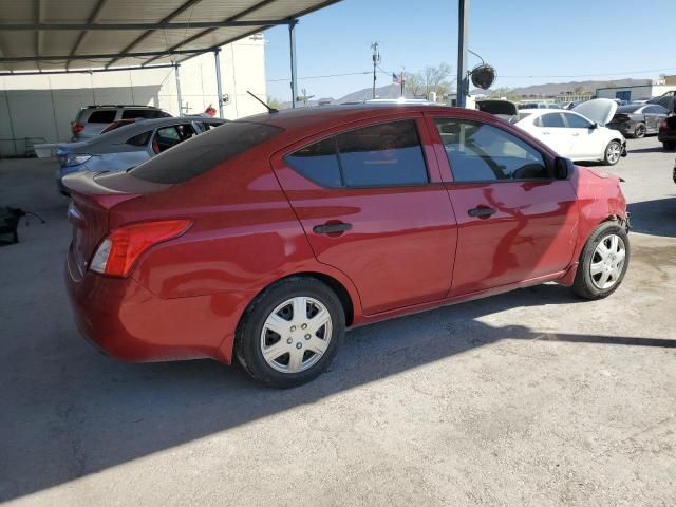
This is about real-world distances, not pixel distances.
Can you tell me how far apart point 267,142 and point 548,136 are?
448 inches

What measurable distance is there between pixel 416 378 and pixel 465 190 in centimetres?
129

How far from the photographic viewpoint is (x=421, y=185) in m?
3.63

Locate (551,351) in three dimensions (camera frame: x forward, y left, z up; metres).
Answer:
(3.82, -1.46, -0.67)

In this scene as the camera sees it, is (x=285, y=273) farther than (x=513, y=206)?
No

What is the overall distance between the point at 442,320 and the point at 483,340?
0.45m

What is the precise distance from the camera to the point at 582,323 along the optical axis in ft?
14.0

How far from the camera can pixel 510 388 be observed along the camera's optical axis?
3344 millimetres

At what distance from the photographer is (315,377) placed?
3455mm

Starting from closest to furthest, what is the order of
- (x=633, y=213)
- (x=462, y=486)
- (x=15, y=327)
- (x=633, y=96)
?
(x=462, y=486) < (x=15, y=327) < (x=633, y=213) < (x=633, y=96)

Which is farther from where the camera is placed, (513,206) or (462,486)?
(513,206)

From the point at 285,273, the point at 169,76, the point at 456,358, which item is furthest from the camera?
the point at 169,76

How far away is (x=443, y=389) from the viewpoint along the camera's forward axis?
11.0 feet

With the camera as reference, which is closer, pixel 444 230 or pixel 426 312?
pixel 444 230

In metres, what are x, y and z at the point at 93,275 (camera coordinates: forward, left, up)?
(2.99, 1.30, -0.12)

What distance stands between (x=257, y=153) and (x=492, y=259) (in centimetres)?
181

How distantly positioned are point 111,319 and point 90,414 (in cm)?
67

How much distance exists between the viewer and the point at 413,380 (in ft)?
11.4

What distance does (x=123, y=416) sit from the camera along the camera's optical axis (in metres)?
3.14

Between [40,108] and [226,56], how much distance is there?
904cm

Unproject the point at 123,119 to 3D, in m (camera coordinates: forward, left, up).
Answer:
(16.77, 6.44, 4.00)

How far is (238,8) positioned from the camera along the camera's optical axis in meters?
12.8

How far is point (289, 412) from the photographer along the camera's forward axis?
3.14m
